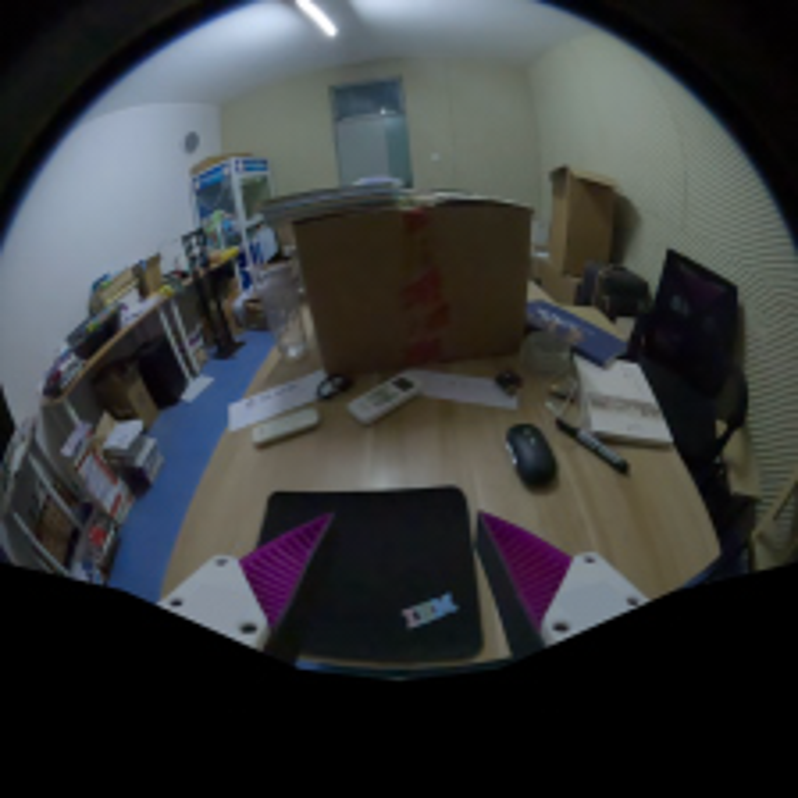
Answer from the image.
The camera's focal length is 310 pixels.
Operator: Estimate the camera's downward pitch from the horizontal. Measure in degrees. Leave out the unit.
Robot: 38
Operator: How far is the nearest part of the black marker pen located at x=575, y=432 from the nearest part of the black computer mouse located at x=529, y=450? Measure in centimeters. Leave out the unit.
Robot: 6.1
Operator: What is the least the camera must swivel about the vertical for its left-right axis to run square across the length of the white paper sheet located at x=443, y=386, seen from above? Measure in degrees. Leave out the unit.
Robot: 67
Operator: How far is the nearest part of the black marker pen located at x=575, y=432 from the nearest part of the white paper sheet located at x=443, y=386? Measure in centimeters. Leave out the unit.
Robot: 7.8
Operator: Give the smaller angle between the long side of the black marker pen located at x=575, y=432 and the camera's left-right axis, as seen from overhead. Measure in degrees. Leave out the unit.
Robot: 55
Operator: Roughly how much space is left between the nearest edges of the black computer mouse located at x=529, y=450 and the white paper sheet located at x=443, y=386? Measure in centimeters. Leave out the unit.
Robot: 8.5
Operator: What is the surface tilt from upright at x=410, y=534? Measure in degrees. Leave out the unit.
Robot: 88
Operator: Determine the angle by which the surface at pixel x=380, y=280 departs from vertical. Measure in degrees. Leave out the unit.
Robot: 0
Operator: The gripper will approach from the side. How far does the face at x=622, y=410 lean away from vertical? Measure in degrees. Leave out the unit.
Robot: 89
